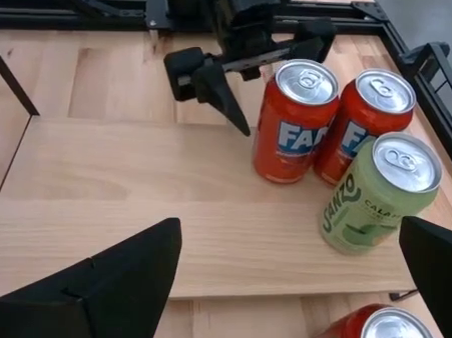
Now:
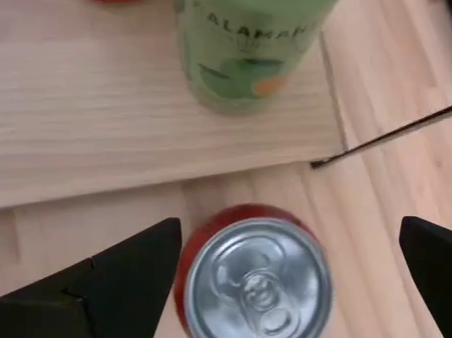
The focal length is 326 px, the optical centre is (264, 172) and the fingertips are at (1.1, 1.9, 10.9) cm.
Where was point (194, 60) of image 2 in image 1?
[344, 221]
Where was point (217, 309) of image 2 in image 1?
out of view
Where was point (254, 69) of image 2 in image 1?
[379, 230]
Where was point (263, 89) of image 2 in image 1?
[378, 241]
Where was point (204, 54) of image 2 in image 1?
[354, 219]
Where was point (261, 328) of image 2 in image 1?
out of view
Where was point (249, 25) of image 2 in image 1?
[383, 209]
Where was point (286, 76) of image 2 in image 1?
[390, 235]
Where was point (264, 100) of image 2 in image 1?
[372, 247]
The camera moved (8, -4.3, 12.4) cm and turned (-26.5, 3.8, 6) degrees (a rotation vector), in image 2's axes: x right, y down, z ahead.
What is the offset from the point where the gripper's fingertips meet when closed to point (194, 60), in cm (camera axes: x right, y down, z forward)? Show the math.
Match in image 1: (344, 221)
Lens distortion: small
Without the rotation = (344, 221) rotated by (26.5, -3.8, -6) degrees = (321, 59)
Disparity in x = 321 - 194 = 127 px
Pixels from centre = 321 - 264 = 57 px
Depth = (focal length · move right - pixels from centre · move ahead) / disparity = (326 · 8 - 57 · 12.4) / 127 = (2608 - 706.8) / 127 = 1901.2 / 127 = 15.0 cm
Right of the camera = (x - centre x) · depth / focal length = (194 - 264) · 15.0 / 326 = -3.2 cm
Down from the camera = (y - centre y) · depth / focal length = (60 - 172) · 15.0 / 326 = -5.2 cm
Offset = (right, down, depth) - fingertips = (-3.2, -5.2, 15.0) - (1.1, 1.9, 10.9) = (-4.3, -7.1, 4.1) cm
If I closed now, would that point be between the fingertips? no
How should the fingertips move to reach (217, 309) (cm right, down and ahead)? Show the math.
Match in image 1: out of view, so can't triangulate
Estimated depth ≈ 11.1 cm
Right of the camera = (x - centre x) · depth / focal length = (217 - 264) · 11.1 / 326 = -1.6 cm
Down from the camera = (y - centre y) · depth / focal length = (309 - 172) · 11.1 / 326 = 4.7 cm
Offset = (right, down, depth) - fingertips = (-1.6, 4.7, 11.1) - (1.1, 1.9, 10.9) = (-2.7, 2.8, 0.2) cm
If I closed now, would that point be between the fingertips? no
